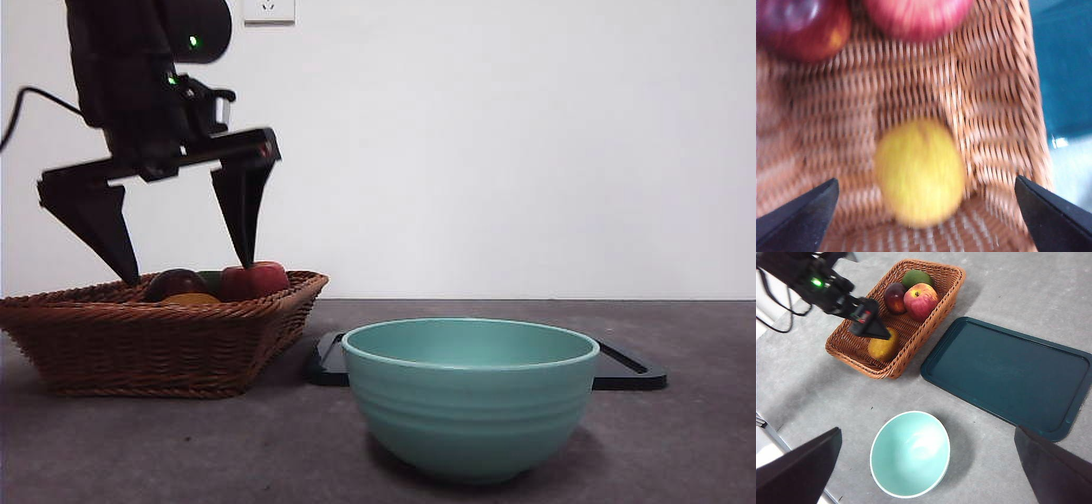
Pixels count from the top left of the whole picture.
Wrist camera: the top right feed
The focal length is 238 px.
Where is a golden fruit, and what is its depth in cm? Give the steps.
Pixel: (920, 174)
Edge pixels: (900, 125), (941, 222)
Size in the image = sqrt((941 - 900)^2 + (222 - 125)^2) = 105 px
Real size: about 6.9 cm
Distance = focal length * real size / size in the image = 238 * 6.9 / 105 = 15.6 cm
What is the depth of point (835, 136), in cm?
18.1
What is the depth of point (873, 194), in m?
0.190
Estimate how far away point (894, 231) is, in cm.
18.6
